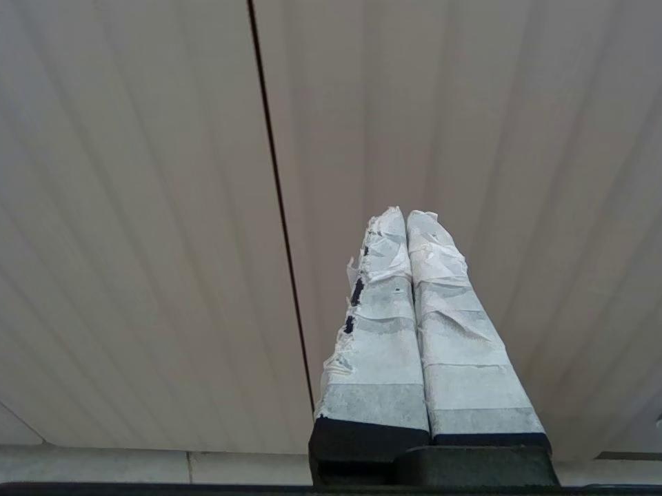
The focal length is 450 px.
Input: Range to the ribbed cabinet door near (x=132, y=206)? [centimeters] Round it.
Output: 33 cm
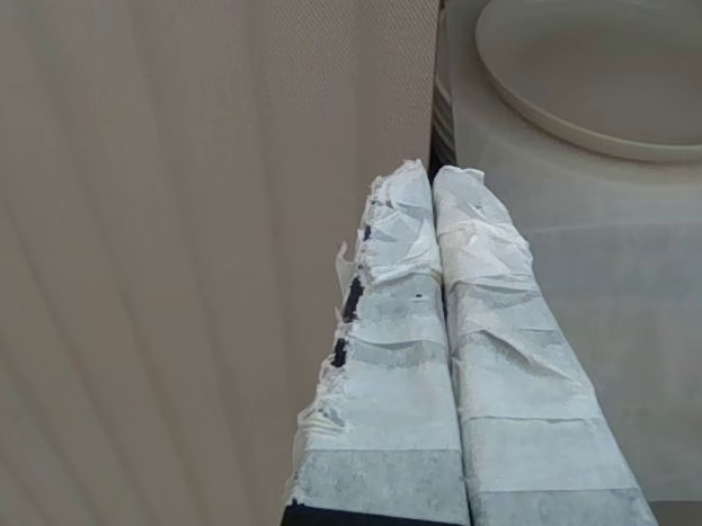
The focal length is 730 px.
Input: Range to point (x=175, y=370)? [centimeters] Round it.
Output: 44 cm
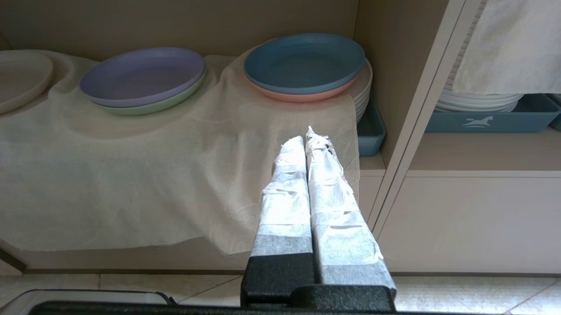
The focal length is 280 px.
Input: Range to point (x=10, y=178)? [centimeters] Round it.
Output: 43 cm
